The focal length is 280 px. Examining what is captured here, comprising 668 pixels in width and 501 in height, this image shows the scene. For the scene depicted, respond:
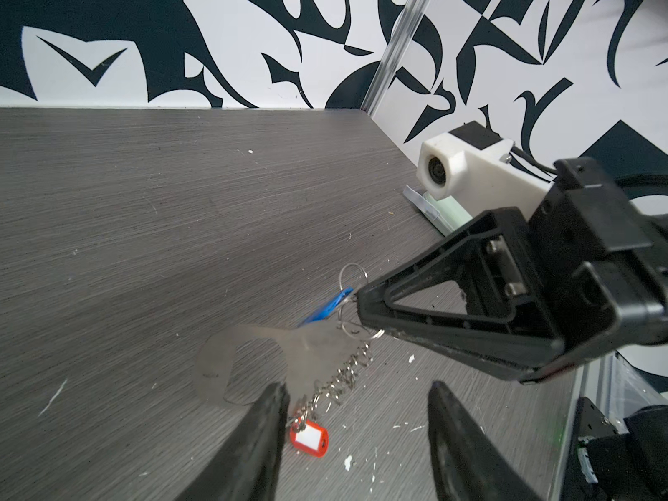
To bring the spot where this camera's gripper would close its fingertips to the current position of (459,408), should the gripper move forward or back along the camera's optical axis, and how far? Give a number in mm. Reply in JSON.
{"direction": "back", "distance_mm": 18}

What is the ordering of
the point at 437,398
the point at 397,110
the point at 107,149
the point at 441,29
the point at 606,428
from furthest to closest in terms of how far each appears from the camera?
the point at 397,110 → the point at 441,29 → the point at 606,428 → the point at 107,149 → the point at 437,398

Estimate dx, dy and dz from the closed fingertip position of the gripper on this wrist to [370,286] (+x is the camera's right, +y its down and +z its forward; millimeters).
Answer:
(11, -31, 38)

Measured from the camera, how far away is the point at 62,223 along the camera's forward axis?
0.989 ft

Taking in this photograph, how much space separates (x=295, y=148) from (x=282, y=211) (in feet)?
0.536

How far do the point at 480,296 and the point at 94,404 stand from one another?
288mm

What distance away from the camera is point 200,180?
39.9 cm

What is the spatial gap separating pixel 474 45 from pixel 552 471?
0.721 metres

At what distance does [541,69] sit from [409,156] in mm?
333

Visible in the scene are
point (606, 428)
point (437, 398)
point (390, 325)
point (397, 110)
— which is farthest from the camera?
point (397, 110)

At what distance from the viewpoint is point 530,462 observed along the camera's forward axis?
13.32 inches

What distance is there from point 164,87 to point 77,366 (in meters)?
0.406

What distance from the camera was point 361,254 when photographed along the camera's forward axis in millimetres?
435

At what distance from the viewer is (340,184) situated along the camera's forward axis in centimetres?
52.0

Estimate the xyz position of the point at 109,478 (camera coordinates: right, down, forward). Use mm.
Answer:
(-156, 149, 216)

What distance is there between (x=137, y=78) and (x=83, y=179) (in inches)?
7.67

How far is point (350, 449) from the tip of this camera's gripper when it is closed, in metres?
0.225

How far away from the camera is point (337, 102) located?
726mm

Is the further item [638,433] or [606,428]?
[606,428]

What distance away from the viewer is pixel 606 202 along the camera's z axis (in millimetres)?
93

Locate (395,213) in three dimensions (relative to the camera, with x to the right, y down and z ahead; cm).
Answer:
(12.1, -6.9, 53.1)

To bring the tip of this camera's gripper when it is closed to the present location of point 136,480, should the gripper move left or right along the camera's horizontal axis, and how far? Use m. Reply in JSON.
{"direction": "left", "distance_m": 0.148}

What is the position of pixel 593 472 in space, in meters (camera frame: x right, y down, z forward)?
(0.329, 0.263, 0.338)

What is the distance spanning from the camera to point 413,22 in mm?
641

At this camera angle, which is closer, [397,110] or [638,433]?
[638,433]

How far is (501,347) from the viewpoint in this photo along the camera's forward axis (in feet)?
0.352

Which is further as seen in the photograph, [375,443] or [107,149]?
[107,149]
